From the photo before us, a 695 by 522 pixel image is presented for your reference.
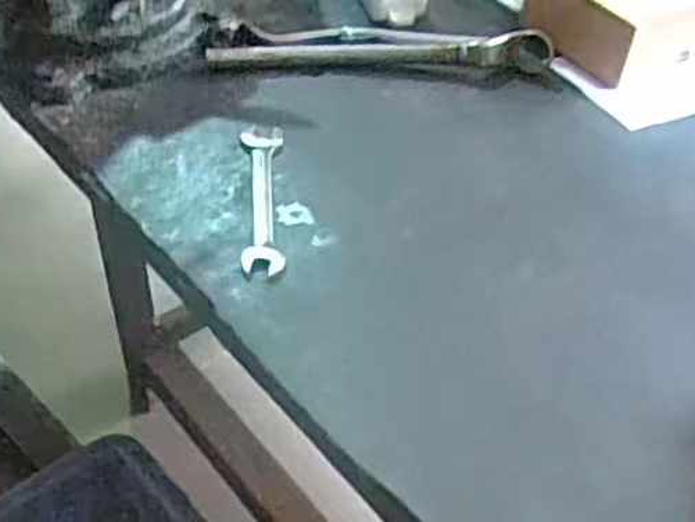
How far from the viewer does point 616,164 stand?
662mm

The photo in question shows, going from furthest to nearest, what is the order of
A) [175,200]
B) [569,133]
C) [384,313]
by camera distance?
1. [569,133]
2. [175,200]
3. [384,313]

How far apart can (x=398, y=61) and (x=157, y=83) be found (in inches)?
7.67

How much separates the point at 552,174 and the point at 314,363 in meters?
0.23

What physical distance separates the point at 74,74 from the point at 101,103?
0.03 m

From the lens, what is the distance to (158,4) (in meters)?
0.71

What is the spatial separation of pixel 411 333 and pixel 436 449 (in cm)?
8.1

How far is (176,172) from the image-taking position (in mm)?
633

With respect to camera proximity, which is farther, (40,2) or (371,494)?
(40,2)

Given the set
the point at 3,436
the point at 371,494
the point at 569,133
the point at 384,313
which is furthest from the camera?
the point at 3,436

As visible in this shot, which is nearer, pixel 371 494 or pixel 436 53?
pixel 371 494

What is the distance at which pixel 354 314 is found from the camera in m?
0.55

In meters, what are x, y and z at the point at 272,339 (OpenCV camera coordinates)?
(-0.045, 0.047, 0.538)

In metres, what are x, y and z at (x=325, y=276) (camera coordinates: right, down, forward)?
(-0.014, 0.010, 0.573)

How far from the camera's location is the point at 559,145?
665mm

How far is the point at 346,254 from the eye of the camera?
0.58 meters

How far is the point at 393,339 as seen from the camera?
1.759 ft

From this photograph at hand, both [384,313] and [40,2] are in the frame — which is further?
[40,2]

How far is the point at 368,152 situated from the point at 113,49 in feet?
0.70

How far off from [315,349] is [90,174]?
0.721ft

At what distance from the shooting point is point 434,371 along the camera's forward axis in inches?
20.34

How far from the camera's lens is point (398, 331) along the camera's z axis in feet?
1.78

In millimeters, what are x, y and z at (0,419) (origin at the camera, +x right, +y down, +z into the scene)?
(-396, 182, 1040)
